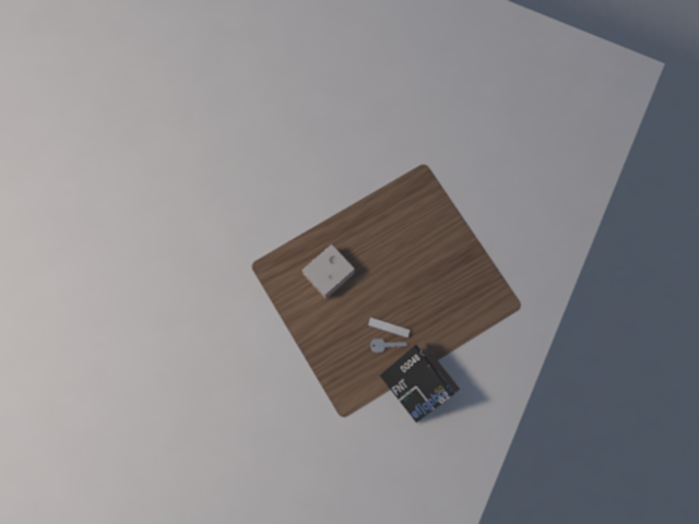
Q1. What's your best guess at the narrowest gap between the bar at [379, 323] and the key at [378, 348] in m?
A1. 0.008 meters

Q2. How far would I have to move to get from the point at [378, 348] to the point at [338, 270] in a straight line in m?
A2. 0.134 meters

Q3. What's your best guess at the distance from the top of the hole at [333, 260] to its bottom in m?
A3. 0.005 meters

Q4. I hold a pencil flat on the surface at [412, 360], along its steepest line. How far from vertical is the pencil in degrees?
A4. 46 deg

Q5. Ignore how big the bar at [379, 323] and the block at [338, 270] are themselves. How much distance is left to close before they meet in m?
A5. 0.069 meters

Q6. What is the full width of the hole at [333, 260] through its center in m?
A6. 0.013 meters

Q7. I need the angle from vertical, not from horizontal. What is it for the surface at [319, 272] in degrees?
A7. 90 deg

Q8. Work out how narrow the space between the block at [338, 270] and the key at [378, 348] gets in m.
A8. 0.097 meters

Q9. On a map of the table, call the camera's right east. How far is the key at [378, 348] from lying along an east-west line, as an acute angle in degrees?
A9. 2 deg

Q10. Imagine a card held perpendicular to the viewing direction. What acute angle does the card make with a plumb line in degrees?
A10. 76 deg

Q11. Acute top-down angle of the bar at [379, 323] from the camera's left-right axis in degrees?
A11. 18 deg

